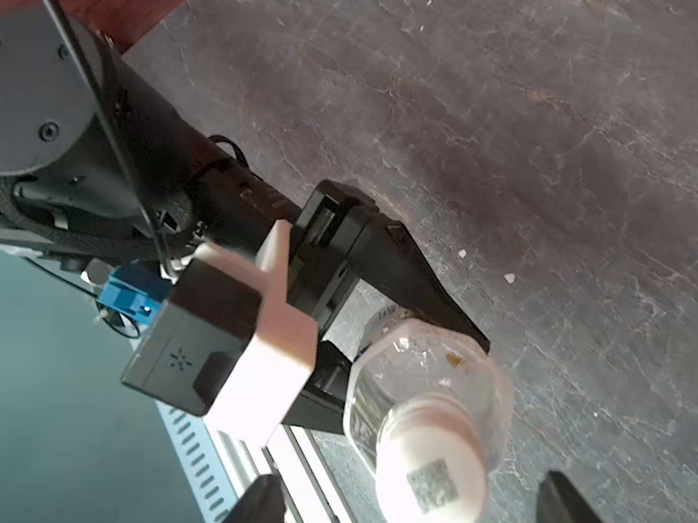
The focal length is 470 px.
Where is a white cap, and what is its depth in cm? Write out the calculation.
Pixel: (428, 454)
Edges: (376, 469), (486, 469)
Span in the image = 486 − 376 = 110 px
True span ≈ 3.0 cm
Depth = focal length × true span / span in the image = 470 × 3.0 / 110 = 12.8 cm
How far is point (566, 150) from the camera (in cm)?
44.2
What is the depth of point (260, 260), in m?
0.195
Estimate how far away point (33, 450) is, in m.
0.523
